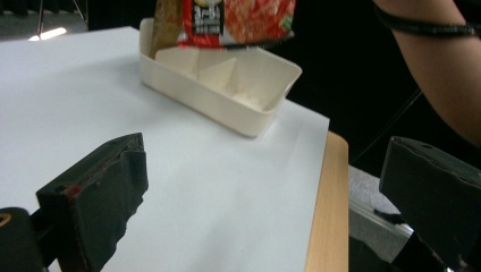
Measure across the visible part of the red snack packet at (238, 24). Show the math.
True size ≈ 12.6 cm
Opposite edges: (183, 24), (290, 24)
Size in pixels = 290 − 183 = 107 px
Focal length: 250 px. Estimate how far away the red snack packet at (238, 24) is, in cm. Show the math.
Depth = focal length × true size / size in pixels = 250 × 12.6 / 107 = 29.4 cm
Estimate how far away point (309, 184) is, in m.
0.325
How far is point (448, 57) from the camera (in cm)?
27.7
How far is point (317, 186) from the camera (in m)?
0.326
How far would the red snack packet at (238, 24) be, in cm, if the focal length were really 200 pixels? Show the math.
Depth = focal length × true size / size in pixels = 200 × 12.6 / 107 = 23.6 cm
